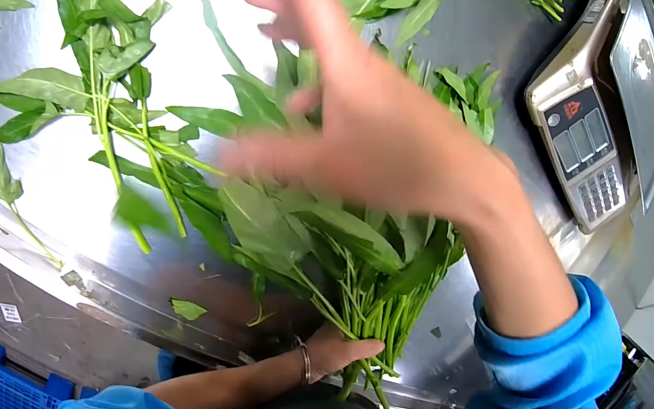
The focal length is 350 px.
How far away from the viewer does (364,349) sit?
0.375 metres

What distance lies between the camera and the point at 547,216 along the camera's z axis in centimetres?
50.3

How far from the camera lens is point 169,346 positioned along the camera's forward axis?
1.120 feet

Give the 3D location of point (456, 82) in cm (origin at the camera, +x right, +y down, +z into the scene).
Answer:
(14.5, -13.4, 34.5)

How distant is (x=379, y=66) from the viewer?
131 millimetres

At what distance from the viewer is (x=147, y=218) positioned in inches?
6.81

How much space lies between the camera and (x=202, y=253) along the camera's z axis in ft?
1.119

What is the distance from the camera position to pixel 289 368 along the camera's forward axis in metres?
0.342

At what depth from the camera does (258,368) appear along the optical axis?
320mm

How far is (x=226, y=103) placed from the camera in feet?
0.960

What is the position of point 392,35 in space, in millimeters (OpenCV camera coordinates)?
(71, -174, 322)

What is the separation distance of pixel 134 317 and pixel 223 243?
14.3 centimetres

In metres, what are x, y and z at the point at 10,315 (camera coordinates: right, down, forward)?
(-1.410, 0.498, 0.998)
